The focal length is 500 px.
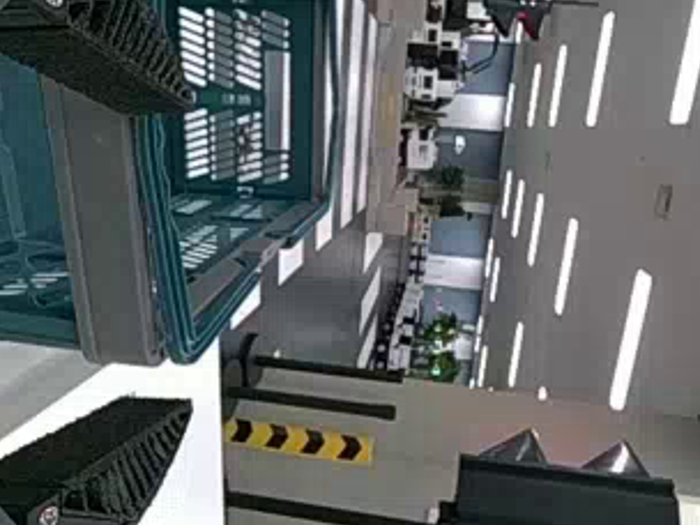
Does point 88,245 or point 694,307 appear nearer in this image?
point 88,245

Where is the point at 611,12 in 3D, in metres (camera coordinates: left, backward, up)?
(-2.976, -5.447, 2.853)

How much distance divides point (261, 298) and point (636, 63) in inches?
164.80

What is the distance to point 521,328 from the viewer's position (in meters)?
8.486

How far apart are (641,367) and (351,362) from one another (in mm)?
3809

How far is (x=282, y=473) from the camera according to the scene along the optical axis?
2650mm

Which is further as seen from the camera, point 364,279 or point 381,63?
point 364,279

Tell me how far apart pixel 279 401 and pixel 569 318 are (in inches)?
177.28

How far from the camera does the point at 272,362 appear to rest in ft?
9.584

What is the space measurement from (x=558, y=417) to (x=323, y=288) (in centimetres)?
243.9

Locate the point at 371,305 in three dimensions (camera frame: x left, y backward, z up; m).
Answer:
(-0.371, -8.241, -0.698)

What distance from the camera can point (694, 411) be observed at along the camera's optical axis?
9.769 feet

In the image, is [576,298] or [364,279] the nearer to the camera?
[576,298]

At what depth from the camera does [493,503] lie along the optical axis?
1.661 metres

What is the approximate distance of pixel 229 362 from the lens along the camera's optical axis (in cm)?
257.8

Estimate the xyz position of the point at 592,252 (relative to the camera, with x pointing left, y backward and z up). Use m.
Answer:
(-2.654, -5.298, 0.114)

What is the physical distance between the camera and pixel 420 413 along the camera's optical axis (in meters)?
2.822

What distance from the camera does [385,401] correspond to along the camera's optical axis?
2928 millimetres

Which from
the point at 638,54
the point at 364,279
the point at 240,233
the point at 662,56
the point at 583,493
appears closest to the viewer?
the point at 240,233

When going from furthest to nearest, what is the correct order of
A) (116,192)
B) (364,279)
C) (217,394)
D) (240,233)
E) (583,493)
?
(364,279) > (583,493) > (217,394) > (240,233) > (116,192)

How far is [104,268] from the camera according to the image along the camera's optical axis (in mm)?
207

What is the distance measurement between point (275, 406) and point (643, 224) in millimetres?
3308

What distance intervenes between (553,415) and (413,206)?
5386 mm
